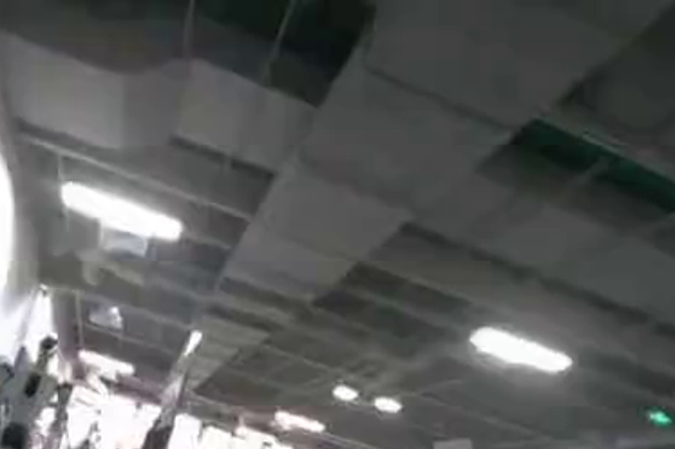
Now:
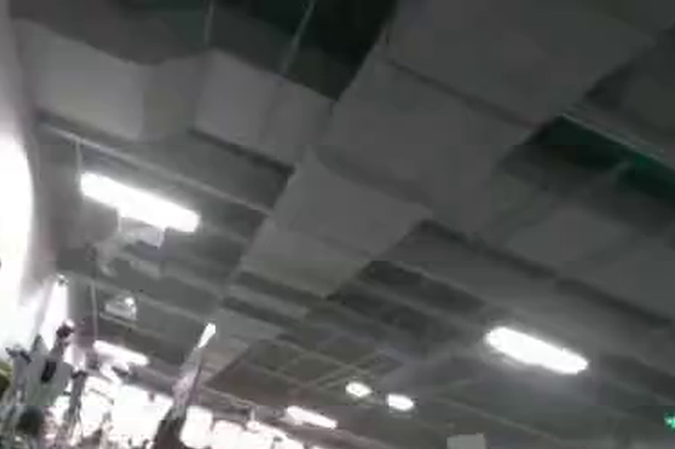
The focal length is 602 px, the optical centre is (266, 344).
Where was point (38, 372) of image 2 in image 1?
[23, 385]
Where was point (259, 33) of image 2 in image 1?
[237, 41]
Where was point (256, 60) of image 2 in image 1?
[234, 68]
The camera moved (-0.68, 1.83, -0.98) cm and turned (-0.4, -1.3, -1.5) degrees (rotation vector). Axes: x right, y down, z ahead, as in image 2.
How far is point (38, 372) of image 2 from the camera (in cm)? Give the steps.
Match in image 1: (23, 385)
Lens distortion: small
With the camera's turn undone = (23, 385) rotated by (0.4, 1.3, 1.5) degrees = (38, 374)
Parallax in y = 374 - 372 = 2 px, too small to triangulate
Depth by eye ≈ 433.6 cm
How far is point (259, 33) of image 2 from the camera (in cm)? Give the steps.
Match in image 1: (237, 41)
Lens distortion: small
With the camera's turn undone = (237, 41) rotated by (0.4, 1.3, 1.5) degrees = (259, 35)
Parallax in y = 35 - 33 = 2 px, too small to triangulate
Depth by eye ≈ 445.4 cm
